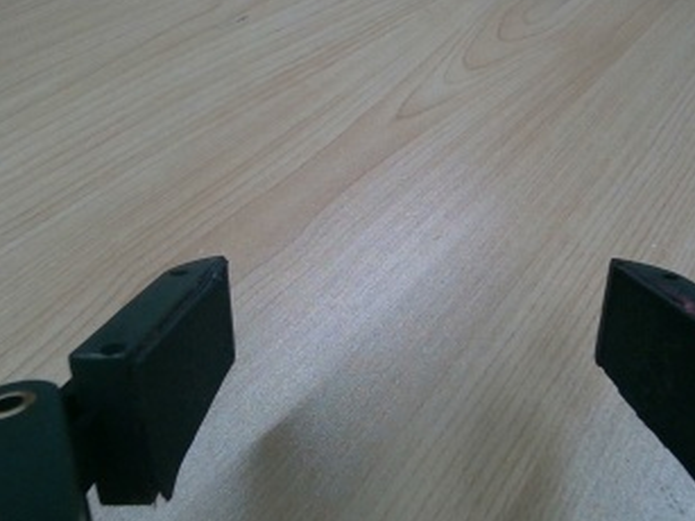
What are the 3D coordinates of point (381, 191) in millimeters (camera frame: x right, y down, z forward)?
(11, -23, 162)

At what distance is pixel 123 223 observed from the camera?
0.518ft

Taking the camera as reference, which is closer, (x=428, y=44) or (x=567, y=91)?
(x=567, y=91)

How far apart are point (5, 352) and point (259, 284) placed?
6.7 cm

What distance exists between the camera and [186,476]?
110mm

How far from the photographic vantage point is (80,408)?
65 mm

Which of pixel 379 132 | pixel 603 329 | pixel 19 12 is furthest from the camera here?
pixel 19 12

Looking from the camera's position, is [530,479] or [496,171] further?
[496,171]

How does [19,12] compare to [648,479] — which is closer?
[648,479]

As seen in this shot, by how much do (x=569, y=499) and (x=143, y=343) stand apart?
0.093 meters

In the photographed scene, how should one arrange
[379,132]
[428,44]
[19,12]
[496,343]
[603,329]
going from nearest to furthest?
1. [603,329]
2. [496,343]
3. [379,132]
4. [428,44]
5. [19,12]

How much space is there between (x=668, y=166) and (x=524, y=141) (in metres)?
0.050

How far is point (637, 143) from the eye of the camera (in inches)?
6.81

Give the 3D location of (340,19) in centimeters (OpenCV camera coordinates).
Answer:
(-0.3, -11.6, 23.5)

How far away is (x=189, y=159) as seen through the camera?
0.576 feet

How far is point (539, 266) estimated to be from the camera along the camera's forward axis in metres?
0.142

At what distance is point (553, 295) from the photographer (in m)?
0.135

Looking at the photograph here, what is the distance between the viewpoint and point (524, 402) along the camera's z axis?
117 millimetres

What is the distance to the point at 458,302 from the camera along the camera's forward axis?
0.443ft

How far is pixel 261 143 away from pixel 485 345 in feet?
0.350

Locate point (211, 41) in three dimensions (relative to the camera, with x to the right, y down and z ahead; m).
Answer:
(-0.062, -0.100, 0.225)

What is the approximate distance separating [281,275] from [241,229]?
0.074ft

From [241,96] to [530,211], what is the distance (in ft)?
0.397
